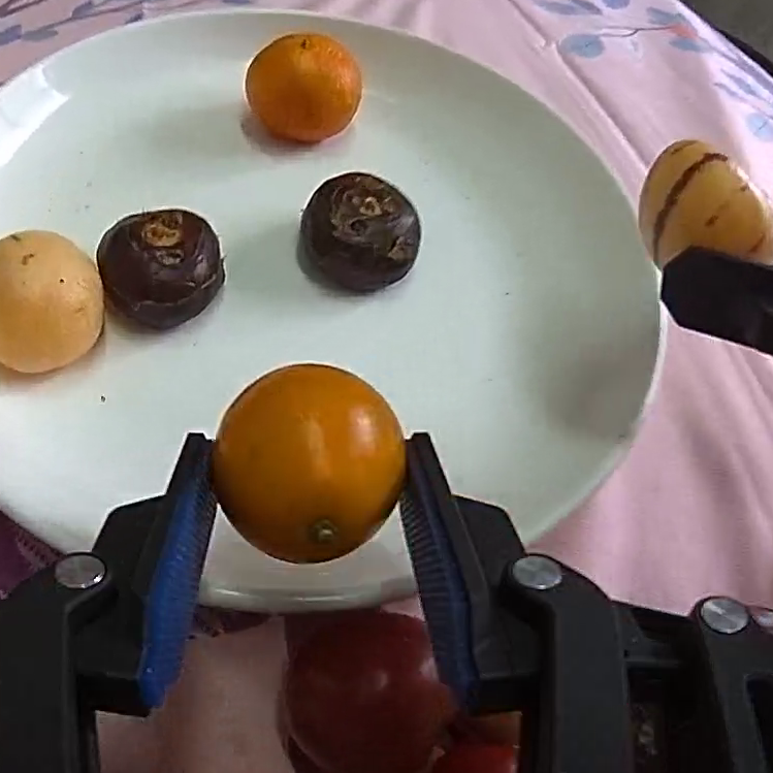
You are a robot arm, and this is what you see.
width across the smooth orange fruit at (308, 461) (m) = 0.035
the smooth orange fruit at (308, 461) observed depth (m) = 0.100
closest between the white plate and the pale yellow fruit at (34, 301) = pale yellow fruit
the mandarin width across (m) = 0.047
